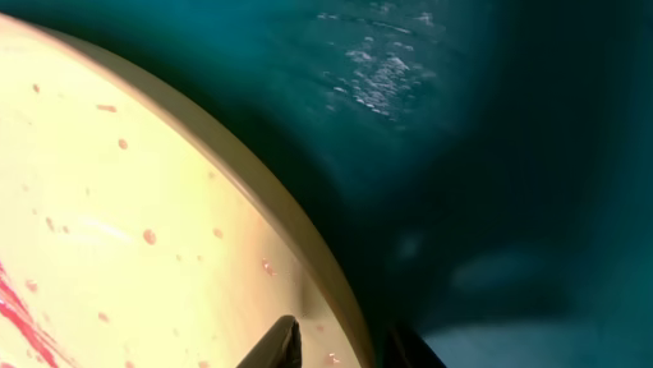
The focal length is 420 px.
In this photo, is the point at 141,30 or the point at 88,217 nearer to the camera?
the point at 141,30

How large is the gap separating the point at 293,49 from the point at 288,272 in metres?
0.049

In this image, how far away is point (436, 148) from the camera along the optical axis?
8.2cm

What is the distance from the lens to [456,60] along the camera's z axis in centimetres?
7.5

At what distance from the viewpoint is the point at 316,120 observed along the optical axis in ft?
0.291

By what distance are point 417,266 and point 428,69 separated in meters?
0.043

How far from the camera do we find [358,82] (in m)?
0.083

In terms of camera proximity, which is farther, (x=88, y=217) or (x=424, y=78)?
(x=88, y=217)

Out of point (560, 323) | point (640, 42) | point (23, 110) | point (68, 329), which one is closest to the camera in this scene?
point (640, 42)

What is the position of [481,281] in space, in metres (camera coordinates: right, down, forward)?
(0.034, 0.022, 0.090)

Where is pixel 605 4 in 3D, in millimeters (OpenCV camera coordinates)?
(45, -29, 65)

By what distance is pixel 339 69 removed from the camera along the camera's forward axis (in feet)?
0.272

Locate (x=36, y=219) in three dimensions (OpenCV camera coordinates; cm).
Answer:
(-8.4, 1.0, 12.2)

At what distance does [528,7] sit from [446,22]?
1.3 centimetres

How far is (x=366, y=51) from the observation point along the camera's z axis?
8.0 cm

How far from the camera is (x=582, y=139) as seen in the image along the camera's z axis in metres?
0.073

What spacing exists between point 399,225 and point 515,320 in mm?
34

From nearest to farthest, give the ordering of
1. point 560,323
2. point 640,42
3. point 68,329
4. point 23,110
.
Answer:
point 640,42 → point 560,323 → point 23,110 → point 68,329

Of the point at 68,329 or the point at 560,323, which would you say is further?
the point at 68,329

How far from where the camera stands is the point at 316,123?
89mm

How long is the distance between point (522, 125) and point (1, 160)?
135mm

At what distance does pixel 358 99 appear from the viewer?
84 mm
